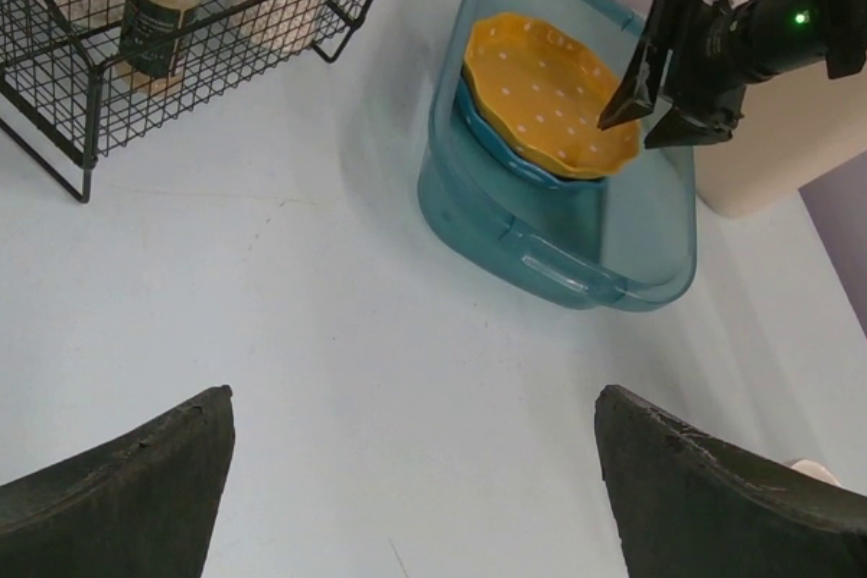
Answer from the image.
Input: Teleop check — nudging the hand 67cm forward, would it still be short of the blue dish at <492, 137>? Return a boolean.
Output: false
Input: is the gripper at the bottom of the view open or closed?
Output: it's open
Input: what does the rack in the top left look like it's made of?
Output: it looks like it's made of black metal wire.
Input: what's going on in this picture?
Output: a wrist camera looks down at a white surface with a teal tub holding a yellow polka dot dish and a blue one, a black wire rack with jars in the corner, and another black gripper reaching in at the top right.
